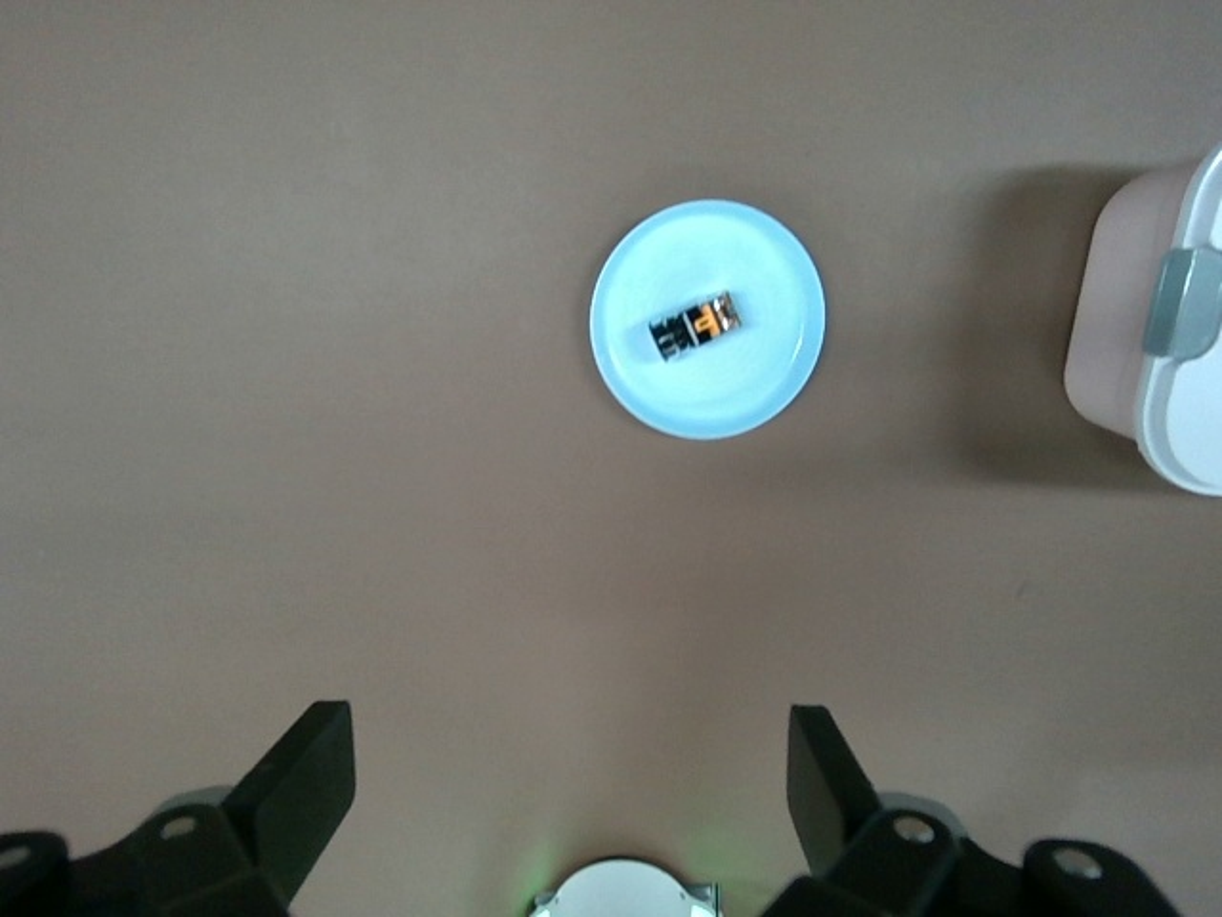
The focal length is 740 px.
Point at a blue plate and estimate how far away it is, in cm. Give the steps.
Location: (709, 407)
Endpoints: (708, 201), (708, 438)
Size in the image = 438 - 201 = 237 px
Real size ~ 18.7 cm
Distance from the camera = focal length * real size / size in the image = 740 * 18.7 / 237 = 58.4 cm
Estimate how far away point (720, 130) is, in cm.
56.7
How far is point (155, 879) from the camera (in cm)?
9.4
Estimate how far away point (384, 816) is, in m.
0.732
